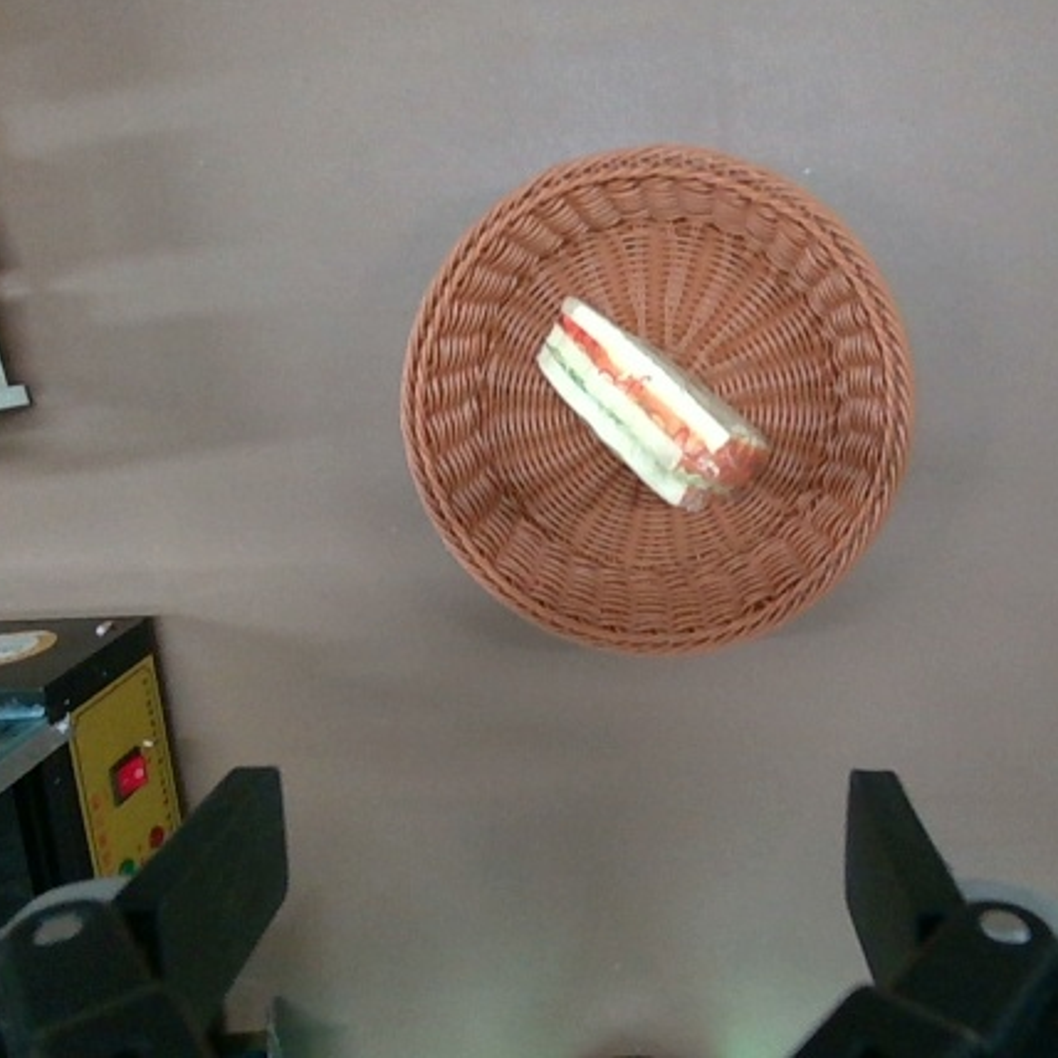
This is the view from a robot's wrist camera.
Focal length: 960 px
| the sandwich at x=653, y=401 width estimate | 6 cm |
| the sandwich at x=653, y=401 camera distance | 50 cm |
